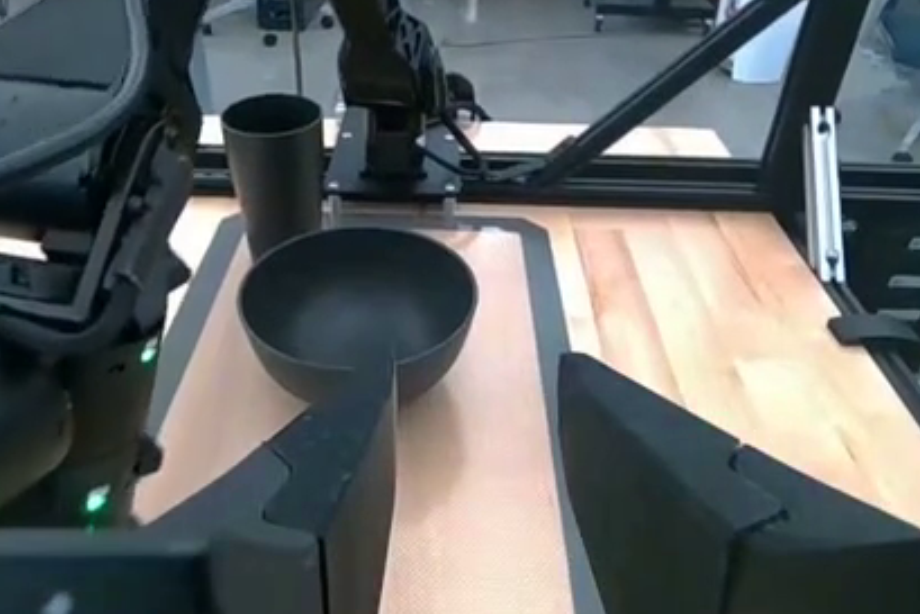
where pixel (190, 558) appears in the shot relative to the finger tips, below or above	Below.
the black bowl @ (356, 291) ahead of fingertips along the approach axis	38.9 cm.
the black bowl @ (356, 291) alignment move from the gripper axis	Left 5.4 cm and down 14.0 cm.
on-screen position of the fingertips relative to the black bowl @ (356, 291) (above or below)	Below.
